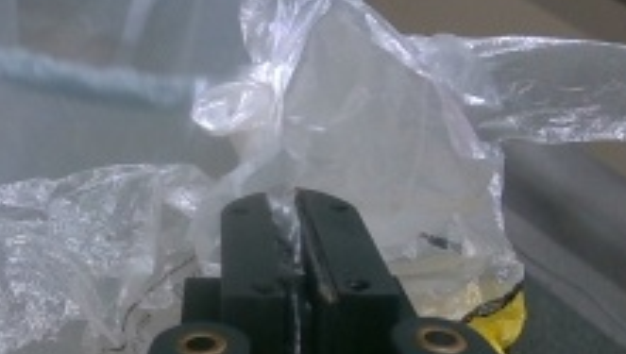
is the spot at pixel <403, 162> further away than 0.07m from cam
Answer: yes
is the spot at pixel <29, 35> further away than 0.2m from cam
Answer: yes
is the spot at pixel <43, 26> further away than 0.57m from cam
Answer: no
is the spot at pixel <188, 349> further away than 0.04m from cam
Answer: yes
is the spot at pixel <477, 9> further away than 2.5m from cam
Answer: no
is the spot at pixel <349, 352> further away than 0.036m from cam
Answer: yes
